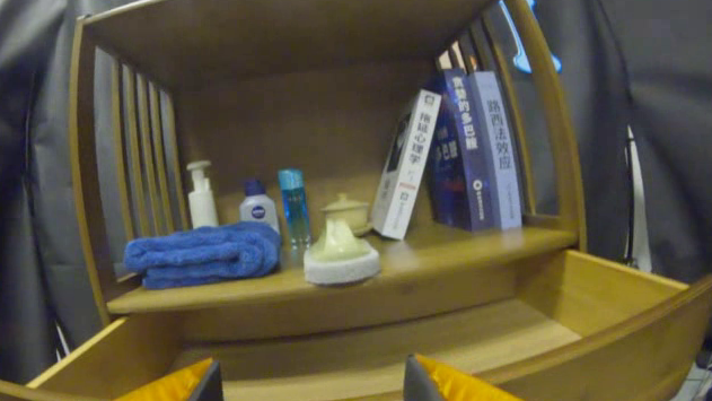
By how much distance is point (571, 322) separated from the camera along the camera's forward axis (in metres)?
0.345

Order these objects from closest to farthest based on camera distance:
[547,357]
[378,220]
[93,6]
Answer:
[547,357]
[378,220]
[93,6]

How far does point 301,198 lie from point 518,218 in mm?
336

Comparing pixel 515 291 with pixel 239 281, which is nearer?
pixel 239 281

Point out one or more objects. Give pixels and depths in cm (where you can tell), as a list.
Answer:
- folded blue towel (203, 254): 36.7 cm
- countertop (445, 260): 36.5 cm
- white pump bottle (201, 195): 57.6 cm
- clear blue bottle (295, 207)

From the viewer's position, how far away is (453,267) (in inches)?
13.69

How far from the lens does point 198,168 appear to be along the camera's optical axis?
574 millimetres

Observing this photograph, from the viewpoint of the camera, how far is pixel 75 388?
7.34 inches

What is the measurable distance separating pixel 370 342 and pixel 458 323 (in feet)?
0.382

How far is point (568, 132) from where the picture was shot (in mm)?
369

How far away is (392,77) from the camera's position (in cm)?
70.0

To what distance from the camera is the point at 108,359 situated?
0.249 meters

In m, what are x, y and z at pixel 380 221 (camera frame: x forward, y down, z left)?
(0.556, 0.037, -0.038)

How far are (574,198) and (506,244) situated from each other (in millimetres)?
104

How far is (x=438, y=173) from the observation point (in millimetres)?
614

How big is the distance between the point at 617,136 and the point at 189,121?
110.6 cm

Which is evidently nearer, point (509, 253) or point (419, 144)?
point (509, 253)

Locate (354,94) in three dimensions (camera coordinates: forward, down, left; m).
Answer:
(0.691, -0.236, -0.001)
